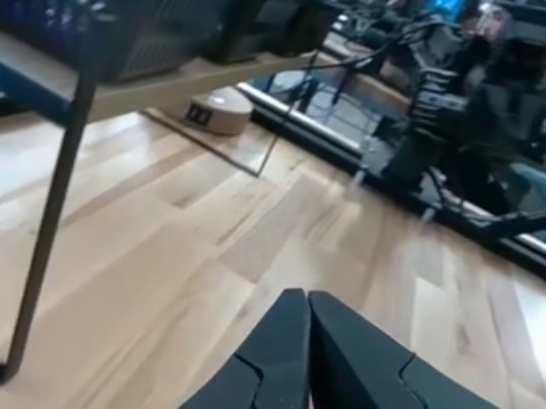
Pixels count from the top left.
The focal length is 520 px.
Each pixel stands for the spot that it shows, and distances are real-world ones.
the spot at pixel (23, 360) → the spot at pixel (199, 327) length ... 0.094m
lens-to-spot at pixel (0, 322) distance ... 0.233m
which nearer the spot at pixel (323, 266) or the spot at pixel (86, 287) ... the spot at pixel (86, 287)
